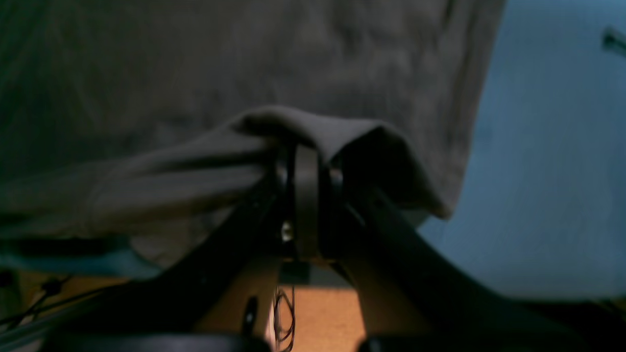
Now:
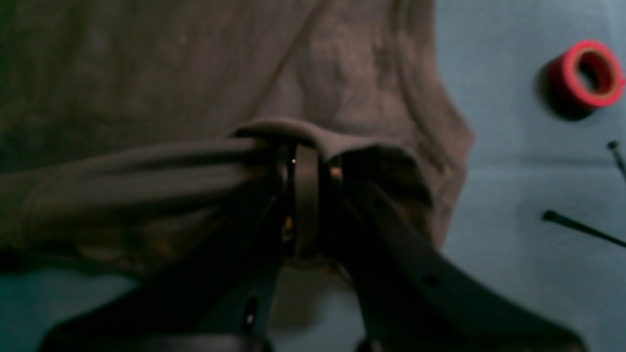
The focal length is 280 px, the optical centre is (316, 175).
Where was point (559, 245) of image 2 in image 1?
[625, 79]
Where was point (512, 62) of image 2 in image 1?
out of view
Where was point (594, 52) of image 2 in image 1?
out of view
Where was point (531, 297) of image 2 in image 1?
[582, 142]
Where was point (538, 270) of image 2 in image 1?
[594, 109]
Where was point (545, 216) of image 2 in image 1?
[606, 44]
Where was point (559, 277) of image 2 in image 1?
[623, 117]
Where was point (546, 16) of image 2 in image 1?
out of view
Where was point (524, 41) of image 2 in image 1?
out of view
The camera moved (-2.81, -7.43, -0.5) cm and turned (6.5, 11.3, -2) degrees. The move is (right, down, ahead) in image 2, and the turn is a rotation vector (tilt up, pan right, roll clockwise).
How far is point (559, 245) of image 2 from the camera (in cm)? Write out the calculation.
In image 1: (625, 79)
Lens distortion: too large to triangulate
Depth by eye ≈ 18.4 cm
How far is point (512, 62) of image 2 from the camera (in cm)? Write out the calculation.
In image 1: out of view, so can't triangulate
Depth by eye ≈ 19.8 cm
